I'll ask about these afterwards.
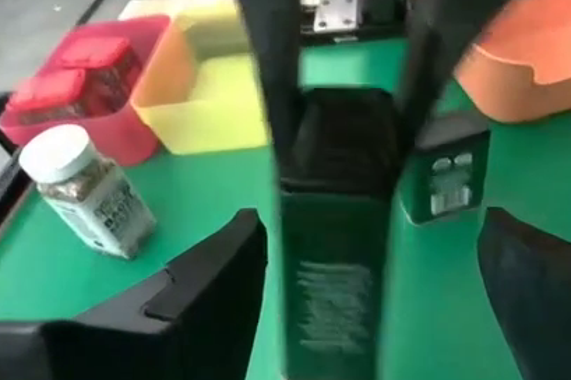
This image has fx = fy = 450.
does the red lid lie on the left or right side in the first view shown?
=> left
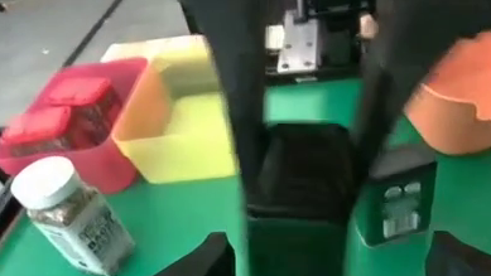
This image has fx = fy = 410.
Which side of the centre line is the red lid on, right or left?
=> left
